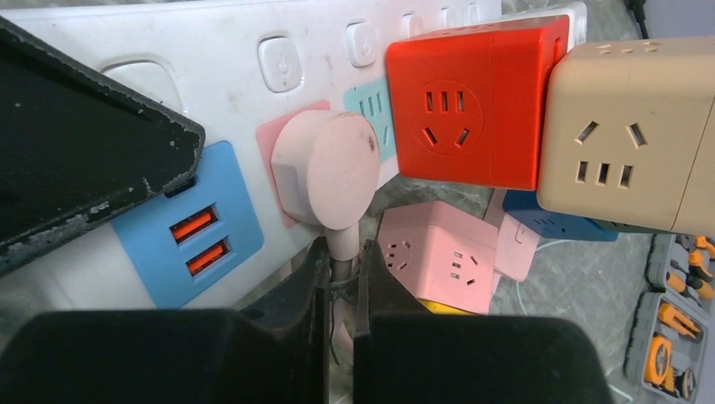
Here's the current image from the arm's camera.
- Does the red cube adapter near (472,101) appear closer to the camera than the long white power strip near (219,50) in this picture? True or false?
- false
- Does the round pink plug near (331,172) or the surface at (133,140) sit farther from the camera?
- Given the round pink plug near (331,172) and the surface at (133,140), the farther one from the lens is the round pink plug near (331,172).
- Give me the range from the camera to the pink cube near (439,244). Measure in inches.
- The camera depth at the pink cube near (439,244) is 8.4 in.
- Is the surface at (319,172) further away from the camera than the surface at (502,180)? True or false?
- false
